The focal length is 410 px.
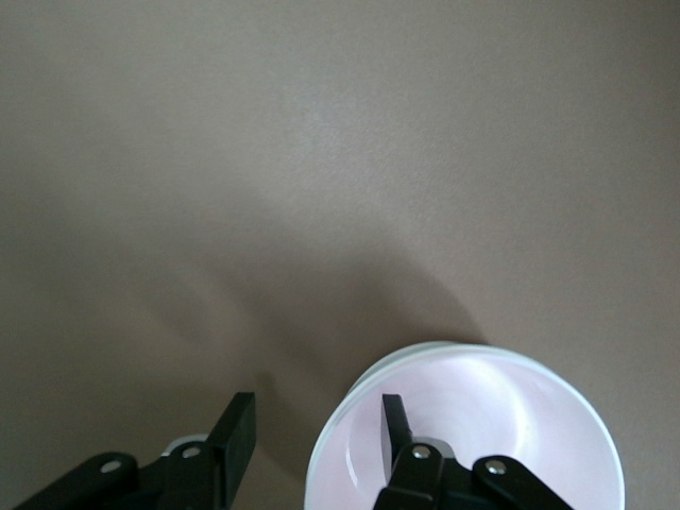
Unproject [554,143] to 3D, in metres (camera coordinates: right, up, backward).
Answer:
(0.098, 0.054, -0.190)

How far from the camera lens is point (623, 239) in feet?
0.641

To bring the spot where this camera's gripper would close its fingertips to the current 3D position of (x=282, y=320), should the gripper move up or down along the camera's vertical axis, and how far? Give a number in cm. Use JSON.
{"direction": "up", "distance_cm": 3.3}

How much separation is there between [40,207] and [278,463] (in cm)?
16.8

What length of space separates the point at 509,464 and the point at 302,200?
133 mm

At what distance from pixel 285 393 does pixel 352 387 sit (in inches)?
1.32

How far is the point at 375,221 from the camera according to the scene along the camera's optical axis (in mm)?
193

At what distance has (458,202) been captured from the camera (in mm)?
193

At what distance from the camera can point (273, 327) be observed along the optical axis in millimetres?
199

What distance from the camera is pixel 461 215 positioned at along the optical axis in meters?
0.193

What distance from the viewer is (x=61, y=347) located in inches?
7.83

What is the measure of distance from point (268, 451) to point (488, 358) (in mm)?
118

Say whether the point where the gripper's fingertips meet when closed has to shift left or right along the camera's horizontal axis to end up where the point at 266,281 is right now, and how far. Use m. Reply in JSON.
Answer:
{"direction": "left", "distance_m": 0.026}

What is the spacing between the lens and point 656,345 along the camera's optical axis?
7.95 inches

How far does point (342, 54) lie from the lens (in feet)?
0.602

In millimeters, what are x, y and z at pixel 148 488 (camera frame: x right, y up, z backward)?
(-51, -59, -106)

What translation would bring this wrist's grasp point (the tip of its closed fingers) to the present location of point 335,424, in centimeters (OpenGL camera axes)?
(0.7, -0.4, -0.2)

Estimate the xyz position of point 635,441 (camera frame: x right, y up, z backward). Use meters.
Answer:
(0.149, -0.093, -0.208)

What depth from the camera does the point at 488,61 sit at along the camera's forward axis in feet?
0.607

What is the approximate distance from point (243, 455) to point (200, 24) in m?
0.179

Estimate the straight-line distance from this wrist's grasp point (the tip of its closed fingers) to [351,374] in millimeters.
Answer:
41

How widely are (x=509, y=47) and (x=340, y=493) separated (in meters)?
0.220
